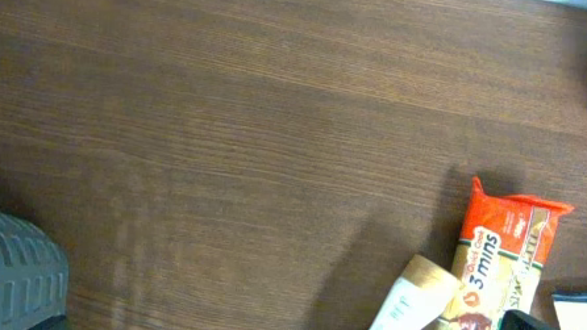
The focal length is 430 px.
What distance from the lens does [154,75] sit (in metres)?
0.437

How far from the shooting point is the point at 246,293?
406 mm

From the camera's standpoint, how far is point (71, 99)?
426mm

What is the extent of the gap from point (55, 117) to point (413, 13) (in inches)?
15.31

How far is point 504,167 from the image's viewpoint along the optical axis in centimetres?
45.3

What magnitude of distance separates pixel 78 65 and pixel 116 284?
0.223 metres

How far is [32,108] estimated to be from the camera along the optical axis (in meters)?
0.420

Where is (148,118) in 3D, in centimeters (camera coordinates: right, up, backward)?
(-14.5, 4.6, -42.9)

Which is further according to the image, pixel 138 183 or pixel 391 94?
pixel 391 94

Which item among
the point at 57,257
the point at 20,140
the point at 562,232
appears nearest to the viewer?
the point at 57,257

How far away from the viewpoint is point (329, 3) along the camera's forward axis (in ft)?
1.537

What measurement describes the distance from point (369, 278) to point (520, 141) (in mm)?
221

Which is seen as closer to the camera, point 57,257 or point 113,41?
point 57,257

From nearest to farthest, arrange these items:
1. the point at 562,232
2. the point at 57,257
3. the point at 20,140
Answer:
the point at 57,257
the point at 20,140
the point at 562,232

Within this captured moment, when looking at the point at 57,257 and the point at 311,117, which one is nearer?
the point at 57,257

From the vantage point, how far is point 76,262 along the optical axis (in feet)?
1.306

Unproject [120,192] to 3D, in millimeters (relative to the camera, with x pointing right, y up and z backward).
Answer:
(-169, -27, -413)

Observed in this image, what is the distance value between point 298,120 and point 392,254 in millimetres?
166

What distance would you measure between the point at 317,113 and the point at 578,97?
293 mm

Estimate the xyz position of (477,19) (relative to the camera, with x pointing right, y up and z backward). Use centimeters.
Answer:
(20.3, 16.2, -48.1)

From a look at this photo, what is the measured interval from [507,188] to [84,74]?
45.1 cm

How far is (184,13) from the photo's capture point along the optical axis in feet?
1.482

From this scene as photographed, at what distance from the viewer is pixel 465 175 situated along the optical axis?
44.8cm
